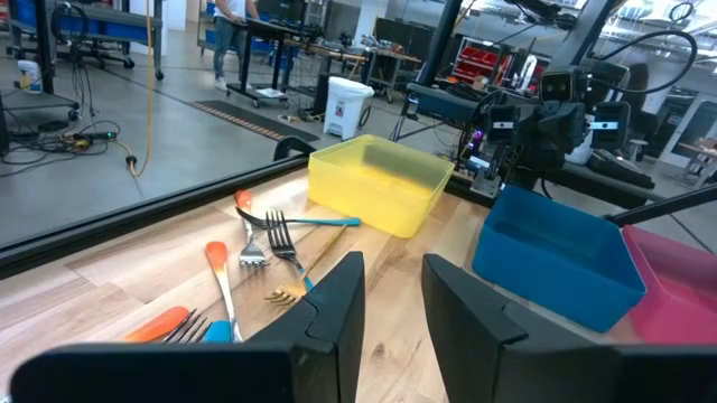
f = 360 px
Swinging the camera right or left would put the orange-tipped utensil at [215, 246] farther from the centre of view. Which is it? Right
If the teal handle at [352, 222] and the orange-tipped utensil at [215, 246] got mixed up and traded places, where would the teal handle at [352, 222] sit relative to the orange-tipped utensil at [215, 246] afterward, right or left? Left
